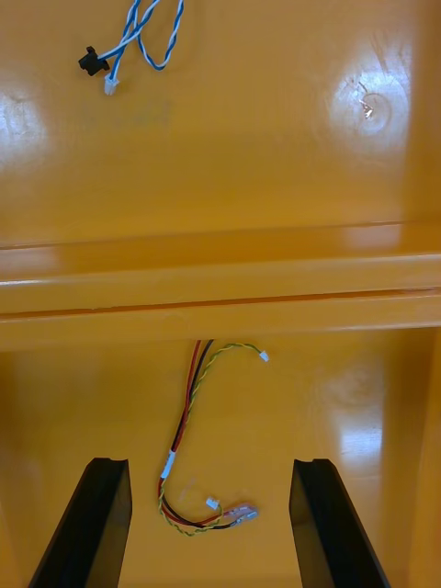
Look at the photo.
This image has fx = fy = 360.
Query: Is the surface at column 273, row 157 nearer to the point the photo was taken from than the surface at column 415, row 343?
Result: Yes.
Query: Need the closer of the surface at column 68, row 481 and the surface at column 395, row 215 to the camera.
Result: the surface at column 395, row 215
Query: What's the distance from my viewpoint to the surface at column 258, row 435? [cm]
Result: Maybe 24.6 centimetres.
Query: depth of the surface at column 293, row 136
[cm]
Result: I'd estimate 19.1 centimetres.
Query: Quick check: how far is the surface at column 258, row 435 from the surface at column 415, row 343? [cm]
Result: Around 11.8 centimetres.
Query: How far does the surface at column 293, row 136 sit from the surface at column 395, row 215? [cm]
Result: 7.3 centimetres
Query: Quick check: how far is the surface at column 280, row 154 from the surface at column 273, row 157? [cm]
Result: Around 0.4 centimetres.
